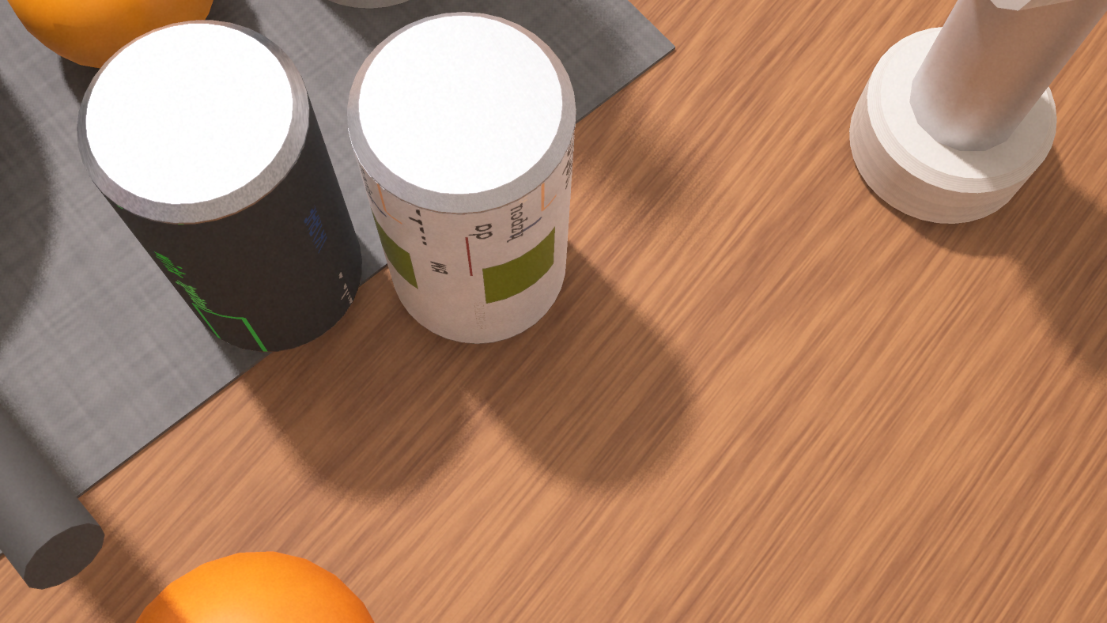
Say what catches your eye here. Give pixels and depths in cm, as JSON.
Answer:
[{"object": "can", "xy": [467, 171], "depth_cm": 33.4}]

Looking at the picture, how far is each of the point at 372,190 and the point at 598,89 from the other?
160 mm

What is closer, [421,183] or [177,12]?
[421,183]

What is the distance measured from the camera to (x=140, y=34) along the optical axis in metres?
0.440

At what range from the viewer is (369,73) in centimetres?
34.5

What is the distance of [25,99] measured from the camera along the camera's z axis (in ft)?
1.569

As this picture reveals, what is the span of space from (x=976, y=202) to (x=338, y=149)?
0.245 m

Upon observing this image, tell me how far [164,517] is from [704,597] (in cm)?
19.2

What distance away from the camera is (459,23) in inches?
13.82

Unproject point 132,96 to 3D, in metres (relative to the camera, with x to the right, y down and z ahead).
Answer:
(-0.120, -0.061, 0.341)

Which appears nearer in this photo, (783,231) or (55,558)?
(55,558)

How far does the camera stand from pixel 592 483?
0.430 metres

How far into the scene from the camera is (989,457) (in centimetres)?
43.6

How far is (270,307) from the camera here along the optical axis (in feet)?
1.308

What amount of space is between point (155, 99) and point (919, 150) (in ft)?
0.874

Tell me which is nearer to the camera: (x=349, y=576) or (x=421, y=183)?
(x=421, y=183)

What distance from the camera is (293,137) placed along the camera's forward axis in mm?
339

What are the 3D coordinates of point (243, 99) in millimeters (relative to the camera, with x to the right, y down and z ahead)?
(-88, -61, 341)
